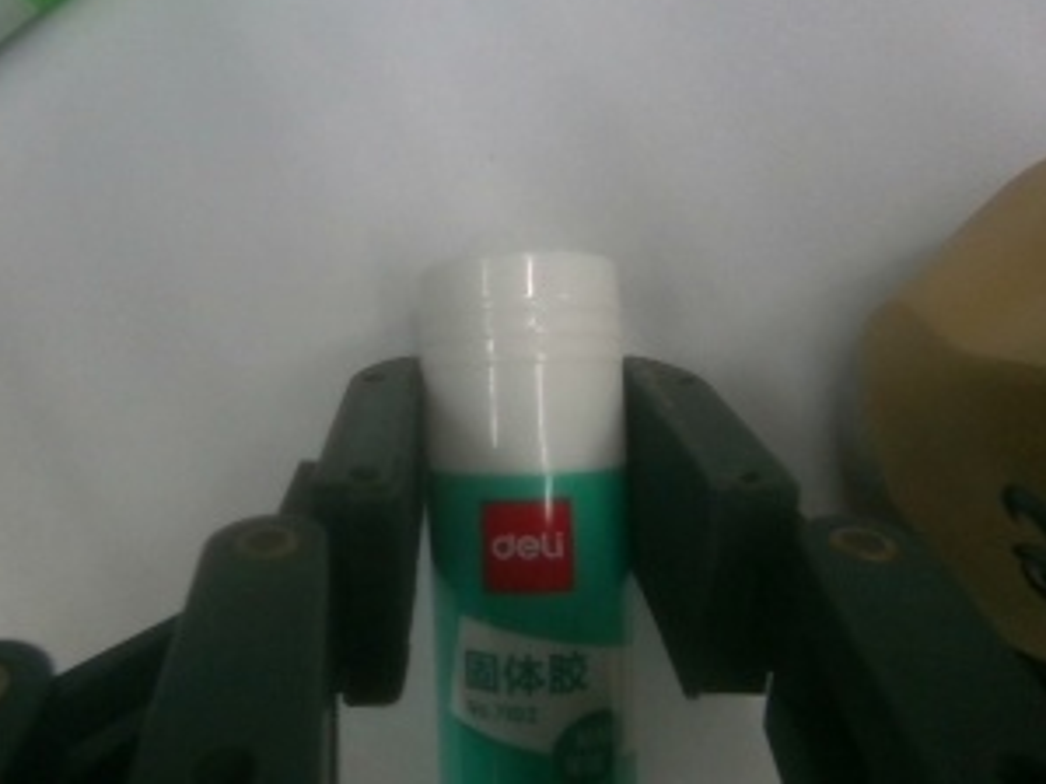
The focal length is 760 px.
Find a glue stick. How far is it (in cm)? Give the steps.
Position in the image: (519, 320)
Edge pixels: (430, 522), (626, 516)
Size in the image = √((626 − 430)² + (522 − 516)²) = 196 px
Real size ≈ 2.0 cm
Depth = focal length × real size ÷ size in the image = 760 × 2.0 ÷ 196 = 7.8 cm
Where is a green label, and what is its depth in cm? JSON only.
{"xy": [526, 530], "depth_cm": 8.6}
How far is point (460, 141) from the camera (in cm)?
11.6
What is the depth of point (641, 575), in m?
0.081
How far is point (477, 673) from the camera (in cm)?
7.8
